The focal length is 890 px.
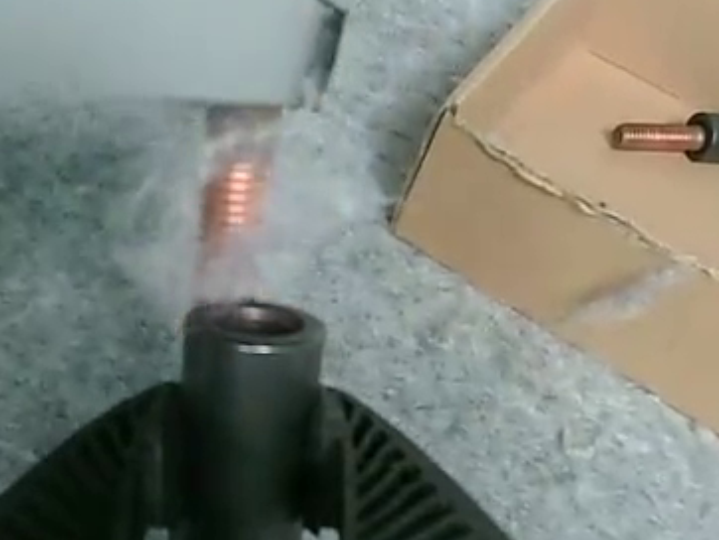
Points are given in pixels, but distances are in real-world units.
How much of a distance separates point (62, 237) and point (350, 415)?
0.471ft

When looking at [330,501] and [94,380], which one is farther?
[94,380]

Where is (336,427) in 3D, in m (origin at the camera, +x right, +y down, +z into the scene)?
(-0.003, 0.021, 0.118)

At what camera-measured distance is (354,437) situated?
118 mm

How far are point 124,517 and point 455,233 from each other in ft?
0.579

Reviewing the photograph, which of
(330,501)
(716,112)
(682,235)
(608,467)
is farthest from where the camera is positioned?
(716,112)

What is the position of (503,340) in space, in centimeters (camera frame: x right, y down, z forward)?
(4.0, 2.0, 25.7)

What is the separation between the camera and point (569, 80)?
1.145 ft

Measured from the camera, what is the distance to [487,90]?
26.6 centimetres

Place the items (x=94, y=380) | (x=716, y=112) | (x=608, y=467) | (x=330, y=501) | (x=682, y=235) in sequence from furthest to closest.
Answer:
(x=716, y=112) → (x=682, y=235) → (x=608, y=467) → (x=94, y=380) → (x=330, y=501)

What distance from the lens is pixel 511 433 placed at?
237mm

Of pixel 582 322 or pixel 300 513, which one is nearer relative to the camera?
pixel 300 513

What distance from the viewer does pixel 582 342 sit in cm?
26.1

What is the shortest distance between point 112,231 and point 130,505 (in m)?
0.157

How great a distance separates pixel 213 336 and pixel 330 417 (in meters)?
0.021

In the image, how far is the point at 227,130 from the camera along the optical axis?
117mm

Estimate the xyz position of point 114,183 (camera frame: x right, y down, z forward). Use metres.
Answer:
(-0.071, -0.025, 0.255)

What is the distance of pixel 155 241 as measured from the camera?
24.6 cm

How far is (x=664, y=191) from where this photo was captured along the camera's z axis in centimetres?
32.0

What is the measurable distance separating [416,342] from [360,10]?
157mm

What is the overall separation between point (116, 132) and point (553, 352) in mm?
145

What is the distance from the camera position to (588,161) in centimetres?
31.9

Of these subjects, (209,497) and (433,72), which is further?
(433,72)
